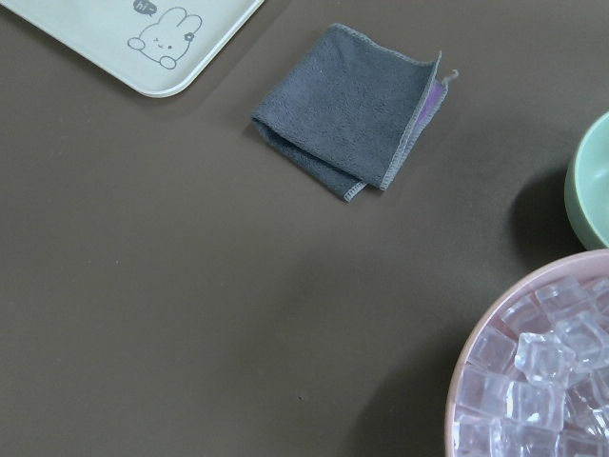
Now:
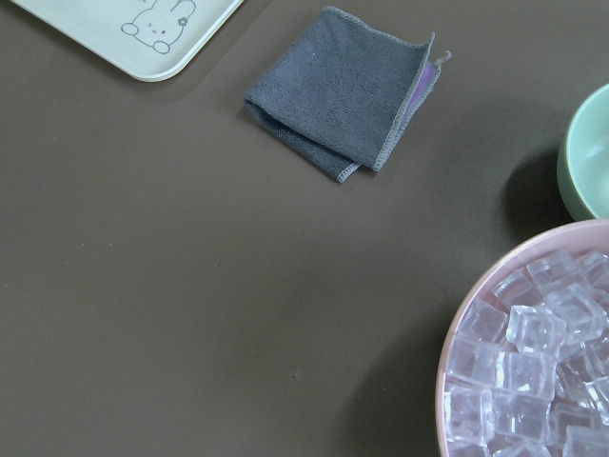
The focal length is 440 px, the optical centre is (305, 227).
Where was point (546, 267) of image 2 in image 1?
[554, 293]
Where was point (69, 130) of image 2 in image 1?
[76, 146]
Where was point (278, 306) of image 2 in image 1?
[284, 325]
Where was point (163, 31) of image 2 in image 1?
[169, 47]
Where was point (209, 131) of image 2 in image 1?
[216, 148]
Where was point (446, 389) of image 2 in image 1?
[455, 419]
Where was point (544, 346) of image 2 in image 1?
[553, 374]
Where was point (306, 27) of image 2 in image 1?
[313, 43]
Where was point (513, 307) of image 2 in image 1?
[521, 335]
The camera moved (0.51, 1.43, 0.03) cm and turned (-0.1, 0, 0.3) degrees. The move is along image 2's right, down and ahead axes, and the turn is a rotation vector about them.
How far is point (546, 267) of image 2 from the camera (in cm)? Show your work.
In image 1: (554, 293)
Lens distortion: small
With the camera's turn undone = (554, 293) rotated by (0.1, 0, -0.3) degrees = (554, 291)
Shift in y = 291 - 267 = 24 px
Pixels from centre = 291 - 227 = 64 px
Depth = (focal length * move down - pixels from centre * move ahead) / shift = (440 * 1.43 - 64 * 0.03) / 24 = (629.2 - 1.92) / 24 = 627.28 / 24 = 26.1 cm
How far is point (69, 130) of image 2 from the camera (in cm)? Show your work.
In image 1: (76, 146)
Lens distortion: small
With the camera's turn undone = (76, 146) rotated by (0.1, 0, -0.3) degrees = (76, 146)
Shift in y = 146 - 130 = 16 px
Pixels from centre = 146 - 227 = -81 px
Depth = (focal length * move down - pixels from centre * move ahead) / shift = (440 * 1.43 - (-81) * 0.03) / 16 = (629.2 - (-2.43)) / 16 = 631.63 / 16 = 39.5 cm
